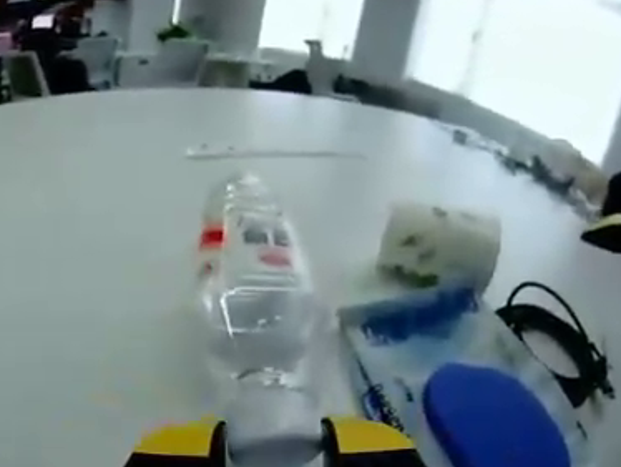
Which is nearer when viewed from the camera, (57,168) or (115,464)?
(115,464)

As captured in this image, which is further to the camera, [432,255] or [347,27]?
[347,27]

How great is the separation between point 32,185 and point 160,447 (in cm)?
31.9

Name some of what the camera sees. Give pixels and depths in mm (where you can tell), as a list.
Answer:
- paper cup (439, 243): 232 mm
- coiled black cable (560, 336)
- clear bag (477, 411)
- clear plastic bottle (253, 286)

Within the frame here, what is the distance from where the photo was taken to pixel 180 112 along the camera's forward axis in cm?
60.1

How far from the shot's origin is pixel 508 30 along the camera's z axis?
187.5cm

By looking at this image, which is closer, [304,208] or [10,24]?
[304,208]

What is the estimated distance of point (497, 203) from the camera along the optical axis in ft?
1.837

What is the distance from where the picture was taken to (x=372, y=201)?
15.40 inches

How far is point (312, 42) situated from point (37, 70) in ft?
4.741

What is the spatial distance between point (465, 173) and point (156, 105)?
0.638 metres

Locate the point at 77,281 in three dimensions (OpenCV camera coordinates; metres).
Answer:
(-0.139, 0.026, 0.177)

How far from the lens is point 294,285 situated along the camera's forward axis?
0.474 feet

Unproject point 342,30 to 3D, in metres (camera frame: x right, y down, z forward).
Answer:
(0.371, -1.972, 3.028)

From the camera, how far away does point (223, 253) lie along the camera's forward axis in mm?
150

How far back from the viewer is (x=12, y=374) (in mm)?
110

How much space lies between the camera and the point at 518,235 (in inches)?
17.57

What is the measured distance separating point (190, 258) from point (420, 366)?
0.519 feet
